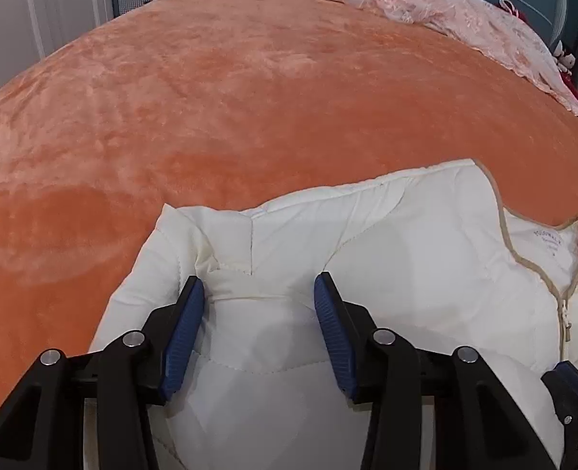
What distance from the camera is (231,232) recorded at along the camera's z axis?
13.8 centimetres

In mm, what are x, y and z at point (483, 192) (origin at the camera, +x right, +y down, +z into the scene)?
(124, -23, 157)

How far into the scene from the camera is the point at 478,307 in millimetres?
121

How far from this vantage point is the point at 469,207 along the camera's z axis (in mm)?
152

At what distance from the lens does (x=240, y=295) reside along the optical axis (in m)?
0.120

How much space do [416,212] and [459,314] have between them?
59 mm

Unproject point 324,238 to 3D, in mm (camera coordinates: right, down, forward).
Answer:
(17, 2, 141)

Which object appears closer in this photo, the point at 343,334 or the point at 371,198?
the point at 343,334

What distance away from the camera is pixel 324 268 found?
0.132 m

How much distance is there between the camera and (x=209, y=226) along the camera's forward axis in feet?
0.453

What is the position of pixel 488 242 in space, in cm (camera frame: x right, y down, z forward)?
(11.5, 0.7, 14.2)

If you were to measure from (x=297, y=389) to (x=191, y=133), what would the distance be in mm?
172

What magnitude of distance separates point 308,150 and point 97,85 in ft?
0.700

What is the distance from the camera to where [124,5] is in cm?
87.9

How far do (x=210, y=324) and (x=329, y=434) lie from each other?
0.206ft

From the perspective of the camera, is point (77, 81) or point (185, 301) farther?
point (77, 81)

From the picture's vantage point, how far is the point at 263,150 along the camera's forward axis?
0.626ft

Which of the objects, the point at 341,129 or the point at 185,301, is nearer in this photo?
the point at 185,301

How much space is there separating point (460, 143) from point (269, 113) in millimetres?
192

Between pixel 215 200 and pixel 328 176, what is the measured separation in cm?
7.4

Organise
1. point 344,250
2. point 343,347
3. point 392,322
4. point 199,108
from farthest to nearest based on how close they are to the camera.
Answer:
point 199,108 → point 344,250 → point 392,322 → point 343,347

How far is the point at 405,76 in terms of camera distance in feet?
1.096

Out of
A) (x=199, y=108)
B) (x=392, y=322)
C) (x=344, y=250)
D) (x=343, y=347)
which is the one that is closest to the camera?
(x=343, y=347)
